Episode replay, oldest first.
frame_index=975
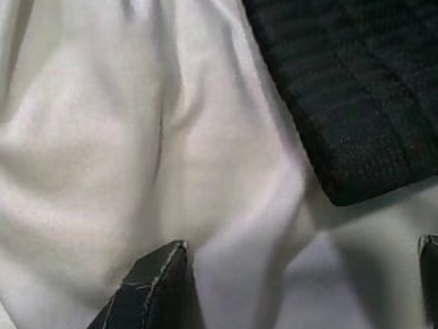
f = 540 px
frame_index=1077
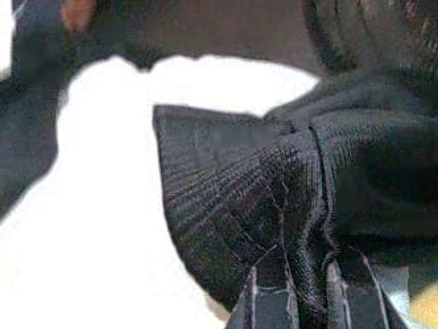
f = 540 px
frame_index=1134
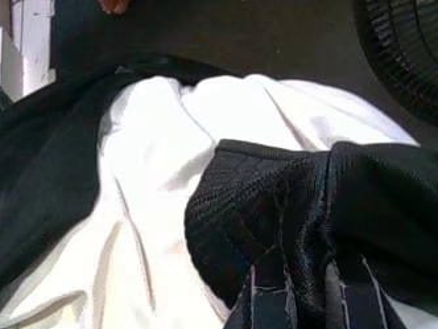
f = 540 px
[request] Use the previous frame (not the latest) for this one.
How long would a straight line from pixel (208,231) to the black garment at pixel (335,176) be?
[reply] About 3.4 cm
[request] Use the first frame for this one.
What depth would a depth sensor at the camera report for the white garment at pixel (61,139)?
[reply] About 10.8 cm
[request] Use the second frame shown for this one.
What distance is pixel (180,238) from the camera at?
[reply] About 12.3 cm
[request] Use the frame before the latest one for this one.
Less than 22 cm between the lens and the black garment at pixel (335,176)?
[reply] Yes
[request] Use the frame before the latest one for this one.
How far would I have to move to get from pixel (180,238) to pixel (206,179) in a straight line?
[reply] About 1.5 cm
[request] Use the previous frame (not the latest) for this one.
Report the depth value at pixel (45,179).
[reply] About 23.3 cm
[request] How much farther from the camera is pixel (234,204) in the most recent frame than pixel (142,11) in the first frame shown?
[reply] 2.2 cm
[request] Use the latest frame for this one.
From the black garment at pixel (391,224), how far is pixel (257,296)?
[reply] About 4.3 cm
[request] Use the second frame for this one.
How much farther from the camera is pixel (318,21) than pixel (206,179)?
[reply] About 37.9 cm
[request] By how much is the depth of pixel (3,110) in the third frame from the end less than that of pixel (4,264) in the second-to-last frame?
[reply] 10.0 cm
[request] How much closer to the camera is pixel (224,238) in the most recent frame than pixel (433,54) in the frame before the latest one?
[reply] 39.9 cm
